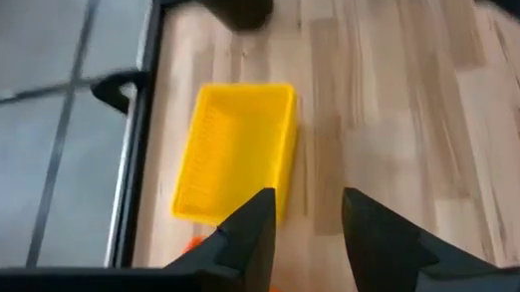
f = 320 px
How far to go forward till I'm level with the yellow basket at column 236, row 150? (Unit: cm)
27.7 cm
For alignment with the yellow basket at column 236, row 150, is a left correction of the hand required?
yes
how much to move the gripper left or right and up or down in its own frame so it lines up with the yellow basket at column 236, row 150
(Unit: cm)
left: 6.9 cm and down: 8.4 cm
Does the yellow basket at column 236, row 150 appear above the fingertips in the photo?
yes
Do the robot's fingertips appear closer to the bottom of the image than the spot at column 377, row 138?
yes
